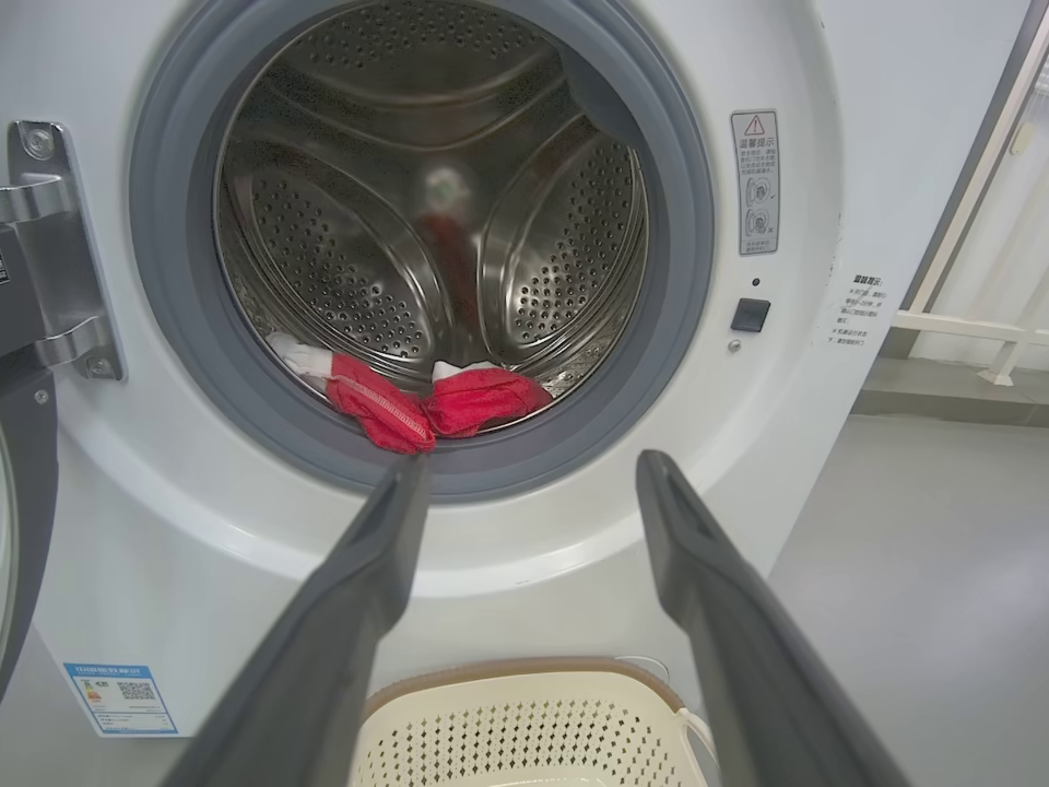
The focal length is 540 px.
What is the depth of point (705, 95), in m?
0.28
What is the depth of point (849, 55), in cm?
25.9
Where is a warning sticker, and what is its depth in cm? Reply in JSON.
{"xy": [752, 124], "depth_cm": 28.6}
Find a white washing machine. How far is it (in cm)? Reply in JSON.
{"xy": [299, 167], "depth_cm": 53.3}
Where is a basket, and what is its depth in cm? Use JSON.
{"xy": [547, 719], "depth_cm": 47.1}
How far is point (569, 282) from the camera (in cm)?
59.8
